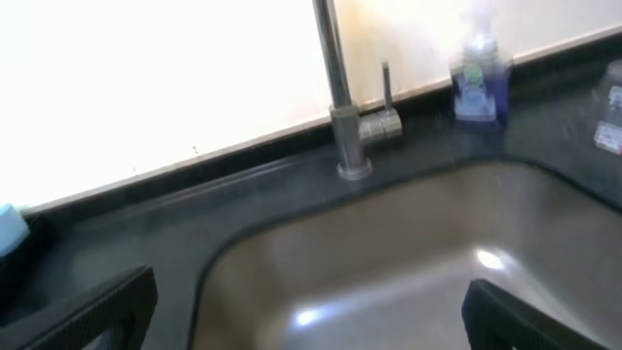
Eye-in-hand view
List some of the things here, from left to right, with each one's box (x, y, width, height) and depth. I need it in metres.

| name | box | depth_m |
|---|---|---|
| metal sink | [192, 162, 430, 188] | 0.485 |
| silver faucet | [313, 0, 88, 180] | 0.423 |
| clear bottle | [450, 7, 62, 124] | 0.455 |

